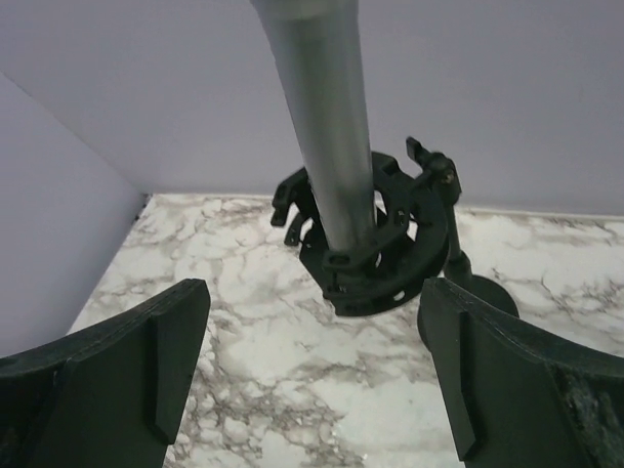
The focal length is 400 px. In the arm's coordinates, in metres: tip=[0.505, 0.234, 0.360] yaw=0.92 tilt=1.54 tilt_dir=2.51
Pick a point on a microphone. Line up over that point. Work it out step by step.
Microphone: pixel (320, 131)
Where the gripper would land: (436, 449)
Offset right in the image ~ 0.009 m (as if seen from straight overhead; perspective puts the point's pixel left of the landing spot)
Offset up in the image ~ 0.064 m
Image right, in the arm's axes = (cos(yaw), sin(yaw)) = (cos(0.92), sin(0.92)) = (0.606, 0.796)
Image up, in the arm's axes = (-sin(yaw), cos(yaw)) = (-0.796, 0.606)
Move = offset right * image right + offset up * image up = 0.009 * (0.606, 0.796) + 0.064 * (-0.796, 0.606) = (-0.045, 0.046) m
Target = tip + move = (0.505, 0.234) + (-0.045, 0.046) = (0.460, 0.280) m
Distance to move = sqrt((-0.045)**2 + 0.046**2) = 0.064 m
Lined up before moving (within 0.02 m)? 0.064 >= 0.02, so no
